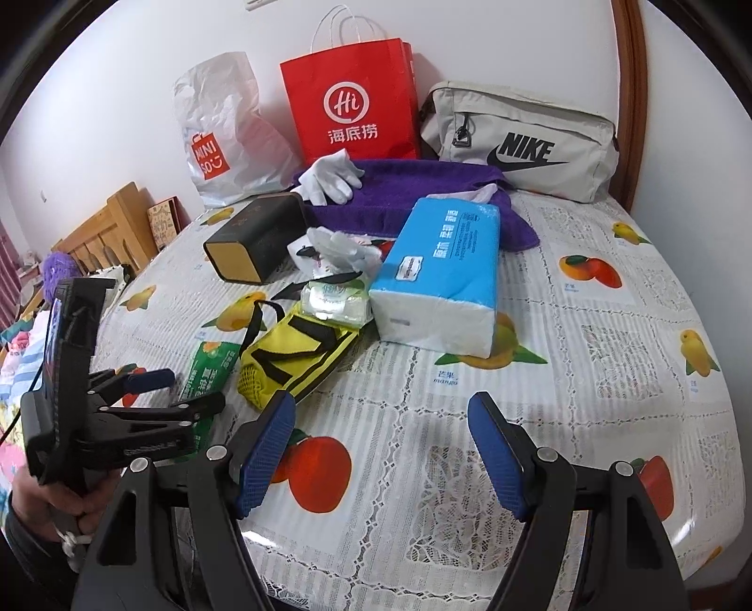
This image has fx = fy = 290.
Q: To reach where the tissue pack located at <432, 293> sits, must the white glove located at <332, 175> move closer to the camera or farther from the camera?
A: Closer.
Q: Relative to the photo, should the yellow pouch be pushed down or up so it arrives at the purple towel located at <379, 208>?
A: Up.
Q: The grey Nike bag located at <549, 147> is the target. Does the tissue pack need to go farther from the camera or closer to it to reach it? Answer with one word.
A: Farther.
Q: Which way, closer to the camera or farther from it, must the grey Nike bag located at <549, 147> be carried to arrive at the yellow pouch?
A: Closer.
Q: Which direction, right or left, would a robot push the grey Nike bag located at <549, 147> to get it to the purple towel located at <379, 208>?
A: Left.
